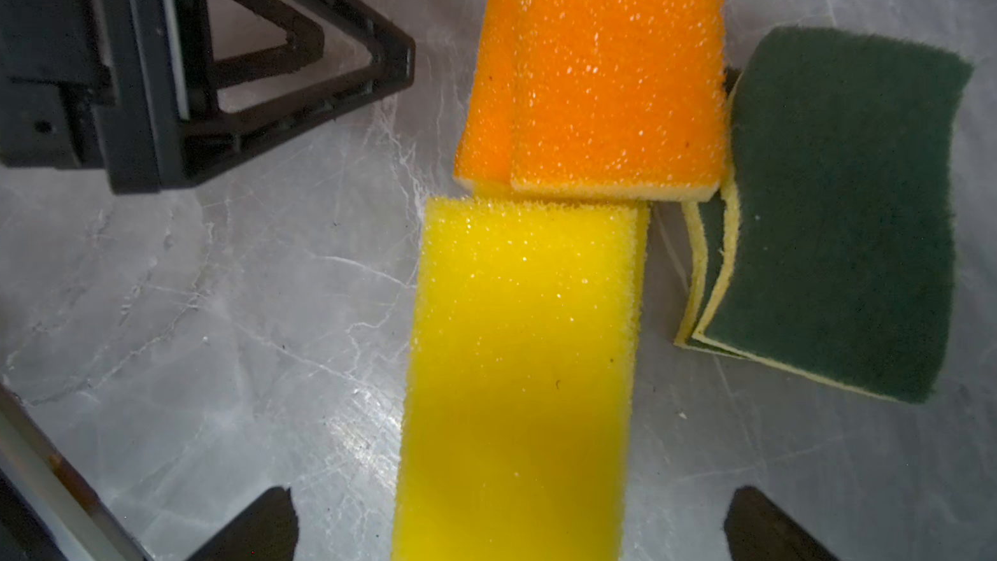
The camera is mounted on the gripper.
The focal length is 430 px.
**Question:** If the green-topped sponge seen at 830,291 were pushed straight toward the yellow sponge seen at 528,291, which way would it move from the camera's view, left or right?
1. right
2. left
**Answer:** 2

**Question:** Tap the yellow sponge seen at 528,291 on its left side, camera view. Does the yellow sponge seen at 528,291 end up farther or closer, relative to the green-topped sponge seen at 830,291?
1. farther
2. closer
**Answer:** 2

